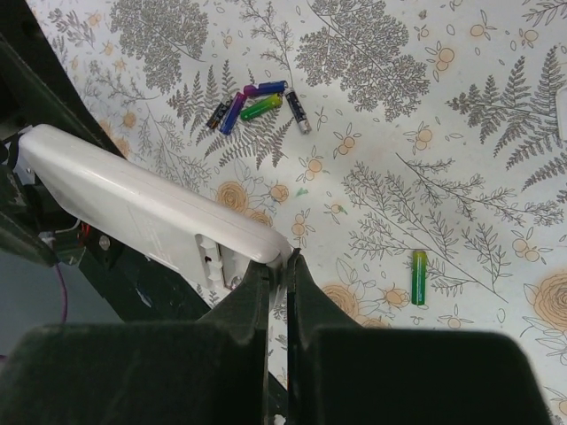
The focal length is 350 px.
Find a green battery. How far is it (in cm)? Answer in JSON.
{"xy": [272, 102], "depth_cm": 31.8}
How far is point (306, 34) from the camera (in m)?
0.305
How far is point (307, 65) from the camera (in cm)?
30.8
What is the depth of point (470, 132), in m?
0.255
